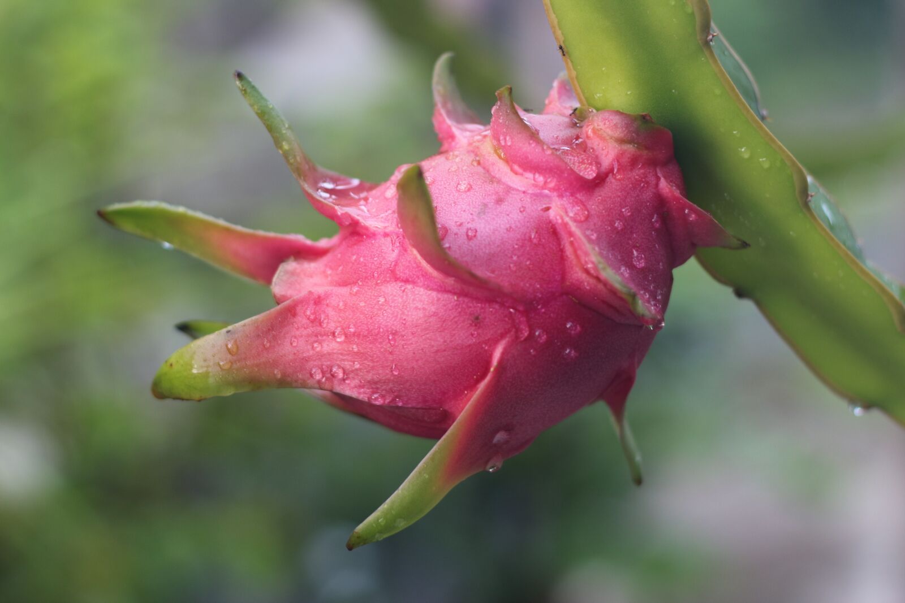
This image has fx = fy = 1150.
Prompt: How long is the pointed green tip at (628, 447)? Answer in centimeters.
Response: 2.0

Prompt: To pick up the dragon fruit at (453, 281), how wide is it across? Answer in centimeters.
Response: 8.6

Prompt: Hey, which is nearer the camera, the pointed green tip at (628, 447) or the dragon fruit at (453, 281)?
Response: dragon fruit

